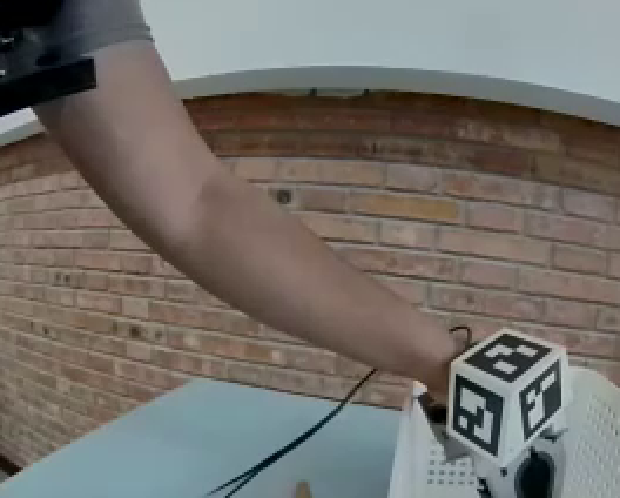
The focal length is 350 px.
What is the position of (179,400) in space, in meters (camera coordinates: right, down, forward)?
(-0.306, 0.310, 0.799)

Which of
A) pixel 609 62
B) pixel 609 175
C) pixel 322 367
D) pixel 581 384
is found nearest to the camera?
pixel 581 384

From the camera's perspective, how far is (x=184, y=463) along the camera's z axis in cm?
55.0

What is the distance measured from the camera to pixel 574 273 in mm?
573

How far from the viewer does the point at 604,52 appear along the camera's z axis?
45.8 cm

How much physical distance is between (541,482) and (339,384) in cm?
57.5

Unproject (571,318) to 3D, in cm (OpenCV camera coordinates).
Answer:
(50.8, 12.2, 56.8)

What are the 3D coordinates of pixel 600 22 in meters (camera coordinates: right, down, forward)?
(0.437, -0.442, 0.462)

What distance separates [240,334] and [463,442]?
716 mm

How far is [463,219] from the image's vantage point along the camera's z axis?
679 millimetres

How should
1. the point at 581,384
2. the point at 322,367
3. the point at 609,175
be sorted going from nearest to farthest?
the point at 581,384, the point at 609,175, the point at 322,367

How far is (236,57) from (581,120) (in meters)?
0.69

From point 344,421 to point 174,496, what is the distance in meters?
0.35

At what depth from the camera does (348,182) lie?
0.79 m

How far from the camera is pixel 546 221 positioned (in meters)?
0.60

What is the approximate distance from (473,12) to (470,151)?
0.851 feet

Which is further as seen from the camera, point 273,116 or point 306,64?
point 273,116

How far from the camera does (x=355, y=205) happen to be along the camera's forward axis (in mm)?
778

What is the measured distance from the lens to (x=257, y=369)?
0.87 metres

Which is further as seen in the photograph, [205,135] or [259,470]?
[205,135]

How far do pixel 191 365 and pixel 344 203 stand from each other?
1.857 ft

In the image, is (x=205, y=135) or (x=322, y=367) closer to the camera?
(x=322, y=367)

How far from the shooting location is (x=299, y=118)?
2.771ft
